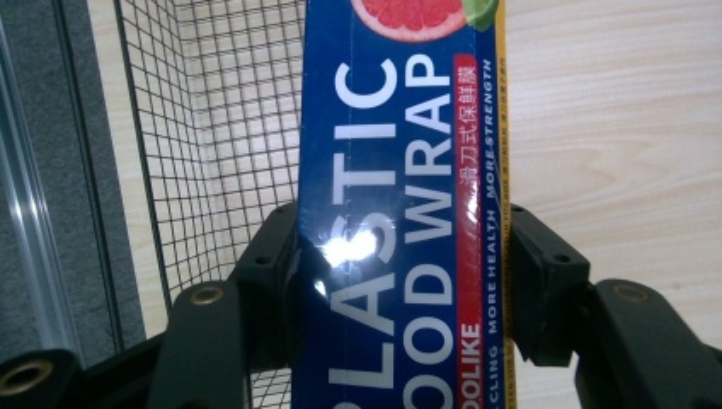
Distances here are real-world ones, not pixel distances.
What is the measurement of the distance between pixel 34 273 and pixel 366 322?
1235 mm

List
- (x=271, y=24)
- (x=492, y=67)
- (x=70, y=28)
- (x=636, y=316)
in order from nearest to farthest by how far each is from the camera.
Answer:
(x=636, y=316), (x=492, y=67), (x=271, y=24), (x=70, y=28)

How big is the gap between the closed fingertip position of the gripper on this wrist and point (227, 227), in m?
0.200

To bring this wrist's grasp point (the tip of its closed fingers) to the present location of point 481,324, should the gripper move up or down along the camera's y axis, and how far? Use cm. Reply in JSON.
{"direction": "down", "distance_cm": 1.7}

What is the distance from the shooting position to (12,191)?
37.26 inches

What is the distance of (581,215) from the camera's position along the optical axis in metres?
0.275

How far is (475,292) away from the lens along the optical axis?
7.7 cm

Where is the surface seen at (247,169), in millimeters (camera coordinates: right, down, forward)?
(-85, -26, 277)

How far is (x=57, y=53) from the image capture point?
36.97 inches

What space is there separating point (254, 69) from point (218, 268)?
0.152m

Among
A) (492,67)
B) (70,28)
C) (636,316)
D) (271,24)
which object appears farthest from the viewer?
(70,28)

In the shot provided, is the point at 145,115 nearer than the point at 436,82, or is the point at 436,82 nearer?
the point at 436,82

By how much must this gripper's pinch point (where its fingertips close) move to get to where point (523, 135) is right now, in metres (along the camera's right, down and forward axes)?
(0.111, -0.059, 0.160)

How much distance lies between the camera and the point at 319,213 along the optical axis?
0.083 meters

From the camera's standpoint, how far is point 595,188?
0.274 metres

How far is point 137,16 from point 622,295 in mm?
312

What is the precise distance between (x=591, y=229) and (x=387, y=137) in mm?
257

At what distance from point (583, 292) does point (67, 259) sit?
3.960ft

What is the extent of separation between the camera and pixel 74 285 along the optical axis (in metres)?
0.959

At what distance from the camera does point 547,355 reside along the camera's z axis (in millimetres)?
75

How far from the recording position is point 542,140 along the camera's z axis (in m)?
0.273

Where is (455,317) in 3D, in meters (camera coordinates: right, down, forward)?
(0.020, 0.024, 0.077)

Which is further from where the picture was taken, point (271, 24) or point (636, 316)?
point (271, 24)

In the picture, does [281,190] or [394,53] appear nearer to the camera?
[394,53]

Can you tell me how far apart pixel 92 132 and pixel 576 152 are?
109.6 centimetres

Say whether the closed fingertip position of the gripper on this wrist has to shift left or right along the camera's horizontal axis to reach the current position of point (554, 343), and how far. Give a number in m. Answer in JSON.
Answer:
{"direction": "right", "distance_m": 0.029}

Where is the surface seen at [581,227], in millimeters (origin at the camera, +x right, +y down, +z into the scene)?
(165, 17, 275)
